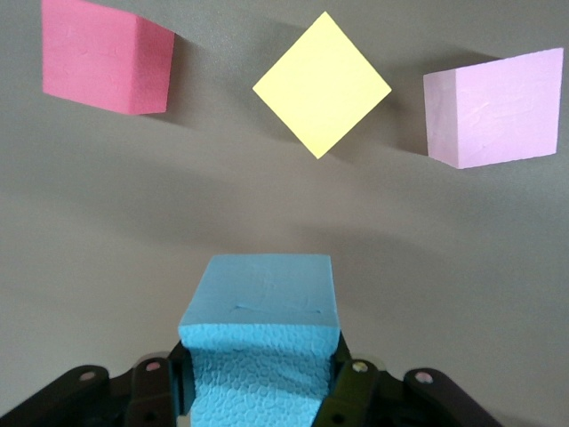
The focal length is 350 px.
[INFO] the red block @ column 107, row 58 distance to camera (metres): 0.214
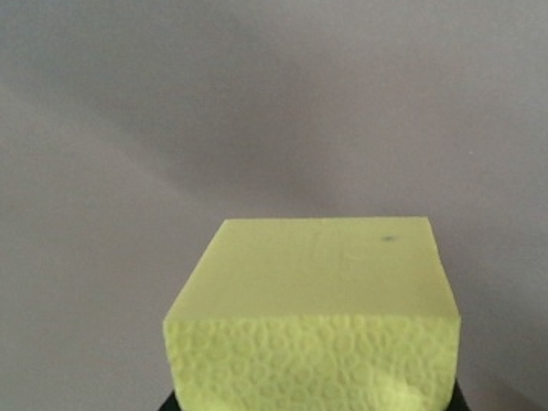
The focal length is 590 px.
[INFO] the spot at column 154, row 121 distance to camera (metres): 0.286
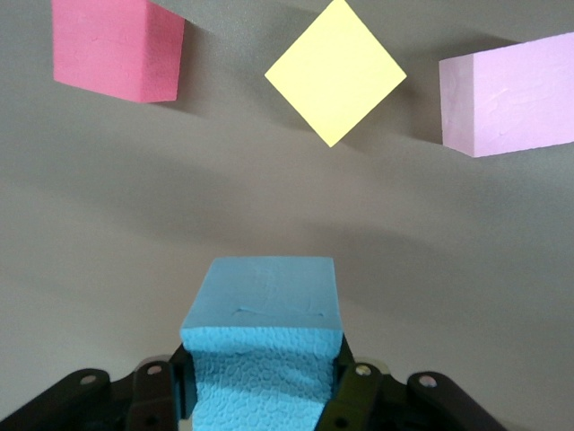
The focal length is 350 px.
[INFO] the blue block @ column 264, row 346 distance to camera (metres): 0.123
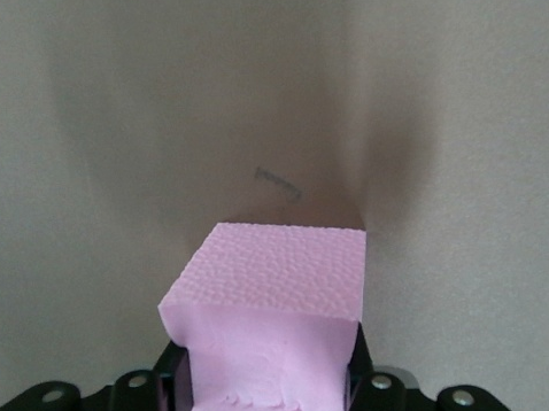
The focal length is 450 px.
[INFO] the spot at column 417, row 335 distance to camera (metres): 0.184
